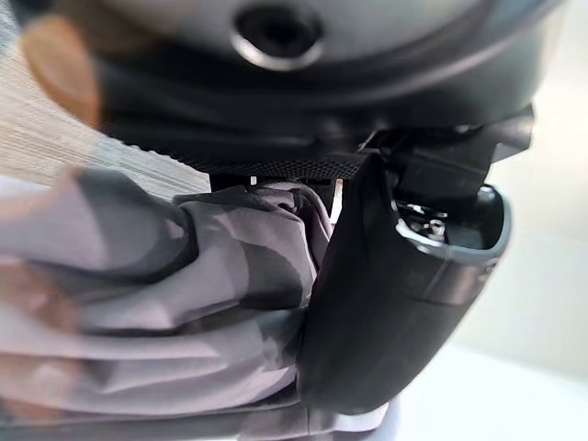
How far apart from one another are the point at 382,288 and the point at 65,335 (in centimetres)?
8.9

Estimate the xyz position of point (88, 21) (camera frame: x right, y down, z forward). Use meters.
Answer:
(-0.033, -0.031, 0.041)

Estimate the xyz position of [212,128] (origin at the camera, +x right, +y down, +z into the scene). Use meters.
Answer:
(-0.019, -0.021, 0.057)

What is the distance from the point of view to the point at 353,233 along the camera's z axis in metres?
0.072

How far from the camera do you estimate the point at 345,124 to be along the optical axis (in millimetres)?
57

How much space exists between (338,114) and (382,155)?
0.073ft

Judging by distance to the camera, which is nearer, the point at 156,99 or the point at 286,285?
the point at 156,99

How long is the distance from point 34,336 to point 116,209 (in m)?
0.041

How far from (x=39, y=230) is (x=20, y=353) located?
0.035m

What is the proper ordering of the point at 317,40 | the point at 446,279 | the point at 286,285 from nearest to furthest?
the point at 317,40 < the point at 446,279 < the point at 286,285

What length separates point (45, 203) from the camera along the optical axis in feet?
0.282

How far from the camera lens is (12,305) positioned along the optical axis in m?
0.077

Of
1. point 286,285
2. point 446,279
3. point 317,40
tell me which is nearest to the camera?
point 317,40

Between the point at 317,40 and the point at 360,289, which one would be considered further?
the point at 360,289

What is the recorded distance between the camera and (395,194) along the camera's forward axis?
0.071 meters

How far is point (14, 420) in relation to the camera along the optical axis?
0.080 metres

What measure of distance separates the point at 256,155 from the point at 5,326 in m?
0.084

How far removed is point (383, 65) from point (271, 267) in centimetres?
6.1

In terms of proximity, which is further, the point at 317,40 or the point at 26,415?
the point at 26,415

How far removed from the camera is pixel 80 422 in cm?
8.3

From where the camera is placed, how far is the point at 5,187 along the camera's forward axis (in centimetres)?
9.3

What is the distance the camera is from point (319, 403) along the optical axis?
93 mm

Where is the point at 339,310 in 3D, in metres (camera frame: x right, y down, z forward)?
(0.009, 0.023, 0.080)
